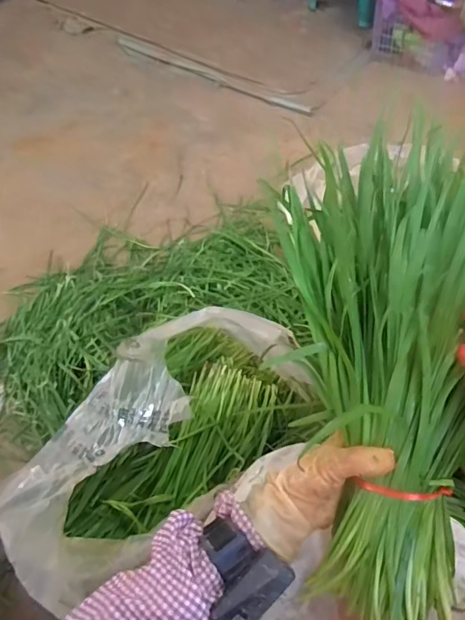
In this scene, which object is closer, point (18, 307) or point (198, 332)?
point (198, 332)

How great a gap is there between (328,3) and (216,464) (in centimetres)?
230.7

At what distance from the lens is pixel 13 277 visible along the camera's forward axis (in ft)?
4.899

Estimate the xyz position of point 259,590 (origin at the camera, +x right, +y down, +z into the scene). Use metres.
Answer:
(0.022, 0.225, 0.347)

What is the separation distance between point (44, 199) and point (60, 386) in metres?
0.787

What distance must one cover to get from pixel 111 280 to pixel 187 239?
260 mm

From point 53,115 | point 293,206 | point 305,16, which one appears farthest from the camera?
point 305,16

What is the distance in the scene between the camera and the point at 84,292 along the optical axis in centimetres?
134.4

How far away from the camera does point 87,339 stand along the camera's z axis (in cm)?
118.5

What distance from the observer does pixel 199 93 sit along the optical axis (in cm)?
195.5

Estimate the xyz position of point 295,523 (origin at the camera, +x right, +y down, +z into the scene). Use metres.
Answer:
(0.057, 0.194, 0.397)

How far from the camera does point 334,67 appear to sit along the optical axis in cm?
211.4

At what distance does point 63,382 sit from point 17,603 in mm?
477

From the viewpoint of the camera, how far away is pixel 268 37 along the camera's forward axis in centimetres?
233.4

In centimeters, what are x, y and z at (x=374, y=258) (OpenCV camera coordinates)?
(12.9, -4.5, 42.1)

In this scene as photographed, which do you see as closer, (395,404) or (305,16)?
(395,404)

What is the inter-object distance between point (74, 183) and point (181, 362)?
1049 millimetres

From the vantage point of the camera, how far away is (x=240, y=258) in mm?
1372

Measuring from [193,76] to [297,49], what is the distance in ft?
1.784

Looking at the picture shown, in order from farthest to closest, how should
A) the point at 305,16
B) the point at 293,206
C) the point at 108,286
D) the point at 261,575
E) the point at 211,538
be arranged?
the point at 305,16
the point at 108,286
the point at 293,206
the point at 211,538
the point at 261,575

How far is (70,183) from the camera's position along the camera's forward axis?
171.8 centimetres

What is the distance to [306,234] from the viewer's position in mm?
460
